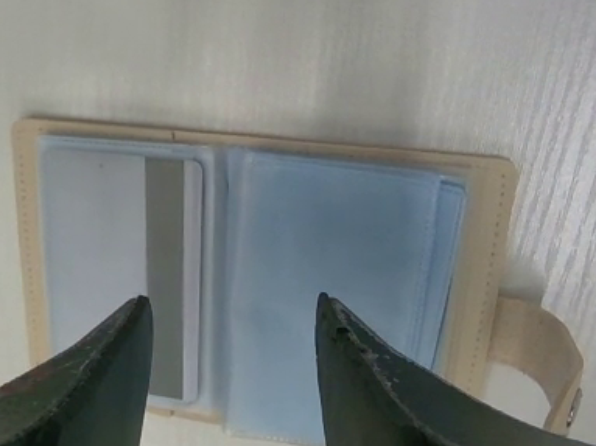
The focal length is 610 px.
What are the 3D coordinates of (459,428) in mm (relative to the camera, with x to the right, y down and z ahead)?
(20, 25, 76)

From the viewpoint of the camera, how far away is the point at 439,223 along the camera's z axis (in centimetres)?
17.9

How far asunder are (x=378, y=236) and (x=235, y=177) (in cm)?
4.6

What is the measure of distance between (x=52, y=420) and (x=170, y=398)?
147mm

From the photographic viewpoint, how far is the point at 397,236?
181mm

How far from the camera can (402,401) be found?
0.086m

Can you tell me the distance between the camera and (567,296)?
0.179 metres

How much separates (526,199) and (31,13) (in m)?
0.160

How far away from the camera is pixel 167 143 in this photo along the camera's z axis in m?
0.187

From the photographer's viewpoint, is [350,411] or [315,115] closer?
[350,411]

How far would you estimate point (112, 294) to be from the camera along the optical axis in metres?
0.205

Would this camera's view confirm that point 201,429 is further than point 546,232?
Yes

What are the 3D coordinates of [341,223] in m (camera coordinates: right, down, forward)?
(0.013, 0.000, 0.183)

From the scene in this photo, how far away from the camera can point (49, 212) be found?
20.3cm

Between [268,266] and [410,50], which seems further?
[268,266]

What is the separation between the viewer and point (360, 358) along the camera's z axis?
10.4cm

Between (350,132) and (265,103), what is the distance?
0.088 feet

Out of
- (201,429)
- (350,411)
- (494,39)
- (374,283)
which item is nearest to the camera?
(350,411)

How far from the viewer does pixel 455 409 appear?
8.4 centimetres

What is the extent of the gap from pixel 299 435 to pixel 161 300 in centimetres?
6.7

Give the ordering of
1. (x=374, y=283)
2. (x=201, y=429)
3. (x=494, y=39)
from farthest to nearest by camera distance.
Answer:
(x=201, y=429) > (x=374, y=283) > (x=494, y=39)

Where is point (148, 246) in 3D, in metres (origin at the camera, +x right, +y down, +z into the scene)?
(-0.049, 0.008, 0.196)

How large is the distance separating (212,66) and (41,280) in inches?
3.98
